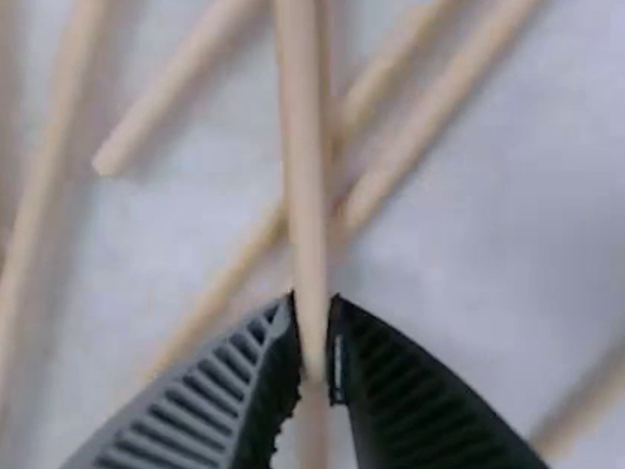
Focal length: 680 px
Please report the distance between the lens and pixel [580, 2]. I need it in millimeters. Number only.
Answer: 97
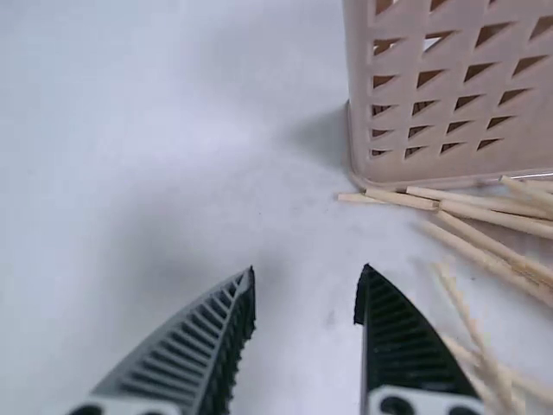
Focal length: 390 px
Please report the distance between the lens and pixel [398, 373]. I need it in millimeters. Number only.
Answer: 83
